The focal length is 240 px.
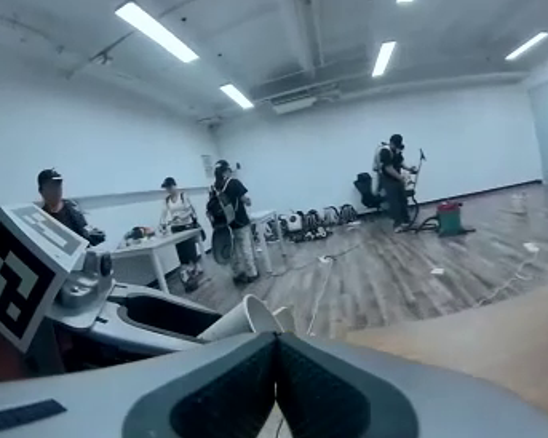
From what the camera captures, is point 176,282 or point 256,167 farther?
point 256,167

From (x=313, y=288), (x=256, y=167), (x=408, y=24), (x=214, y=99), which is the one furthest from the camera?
(x=256, y=167)

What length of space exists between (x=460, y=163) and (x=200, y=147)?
19.997ft

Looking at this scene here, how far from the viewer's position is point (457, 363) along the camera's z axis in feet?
0.88

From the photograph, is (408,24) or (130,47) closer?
(130,47)

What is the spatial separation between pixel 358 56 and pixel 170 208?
4819mm

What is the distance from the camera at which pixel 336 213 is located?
5434mm

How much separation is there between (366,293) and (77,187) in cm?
345.9

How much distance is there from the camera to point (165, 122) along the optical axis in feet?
13.83

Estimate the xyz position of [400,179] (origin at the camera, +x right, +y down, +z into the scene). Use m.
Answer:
(2.108, -0.648, 3.740)

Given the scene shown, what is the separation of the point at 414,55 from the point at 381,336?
19.635 ft

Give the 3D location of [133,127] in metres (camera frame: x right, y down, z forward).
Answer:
(-2.277, -1.479, 3.441)

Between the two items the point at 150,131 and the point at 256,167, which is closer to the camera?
the point at 150,131

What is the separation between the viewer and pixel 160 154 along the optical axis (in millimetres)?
4065

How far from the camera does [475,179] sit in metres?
4.65

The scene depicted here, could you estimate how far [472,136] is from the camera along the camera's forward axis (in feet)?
14.79

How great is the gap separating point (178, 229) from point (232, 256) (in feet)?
3.45

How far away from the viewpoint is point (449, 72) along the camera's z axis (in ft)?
13.14

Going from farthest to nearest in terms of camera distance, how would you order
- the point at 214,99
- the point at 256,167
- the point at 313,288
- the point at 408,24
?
the point at 256,167
the point at 214,99
the point at 408,24
the point at 313,288

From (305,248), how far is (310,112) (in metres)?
3.31

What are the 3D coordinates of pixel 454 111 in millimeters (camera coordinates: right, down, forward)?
(4185, -2479, 4538)

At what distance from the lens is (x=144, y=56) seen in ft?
9.34

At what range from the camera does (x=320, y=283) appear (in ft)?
8.24
